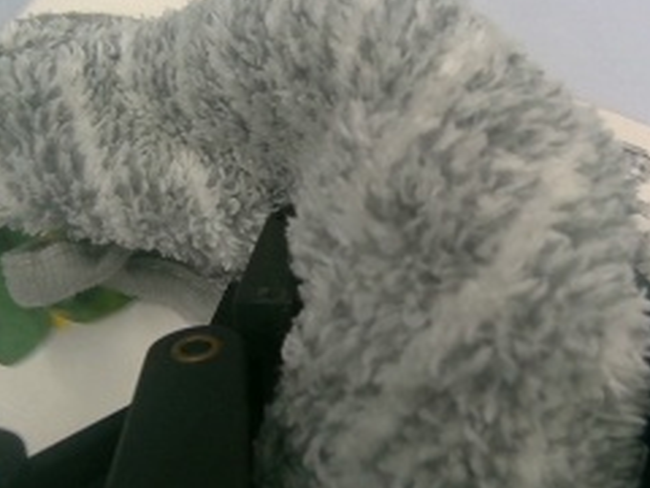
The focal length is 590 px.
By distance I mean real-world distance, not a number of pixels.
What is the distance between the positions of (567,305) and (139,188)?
0.065 m

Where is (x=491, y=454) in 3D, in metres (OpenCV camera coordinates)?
(0.017, 0.022, 0.060)

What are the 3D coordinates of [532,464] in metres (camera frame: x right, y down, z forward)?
(0.022, 0.023, 0.060)

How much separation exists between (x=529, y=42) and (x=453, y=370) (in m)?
0.116

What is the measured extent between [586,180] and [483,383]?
0.027 meters

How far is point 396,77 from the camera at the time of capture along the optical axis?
7.2 centimetres

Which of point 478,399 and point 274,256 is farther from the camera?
point 274,256

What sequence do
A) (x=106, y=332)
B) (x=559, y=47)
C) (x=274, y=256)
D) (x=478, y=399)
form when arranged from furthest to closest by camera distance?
(x=559, y=47) > (x=106, y=332) > (x=274, y=256) > (x=478, y=399)

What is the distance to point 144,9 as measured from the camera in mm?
165

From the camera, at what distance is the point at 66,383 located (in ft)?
0.412

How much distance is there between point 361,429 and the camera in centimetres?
6.4

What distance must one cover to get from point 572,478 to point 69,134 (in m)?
0.083

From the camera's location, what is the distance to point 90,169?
0.303 feet

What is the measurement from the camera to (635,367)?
2.58 inches

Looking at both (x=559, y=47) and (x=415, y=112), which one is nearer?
(x=415, y=112)

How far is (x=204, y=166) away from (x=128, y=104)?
0.015 metres

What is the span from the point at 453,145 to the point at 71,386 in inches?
3.80

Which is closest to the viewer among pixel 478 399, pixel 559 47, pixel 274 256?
pixel 478 399

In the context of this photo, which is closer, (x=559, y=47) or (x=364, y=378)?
(x=364, y=378)

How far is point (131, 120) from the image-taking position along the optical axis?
92mm

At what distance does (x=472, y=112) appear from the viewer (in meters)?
0.068

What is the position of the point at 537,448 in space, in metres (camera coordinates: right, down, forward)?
(0.022, 0.021, 0.061)

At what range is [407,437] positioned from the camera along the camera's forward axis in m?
0.062
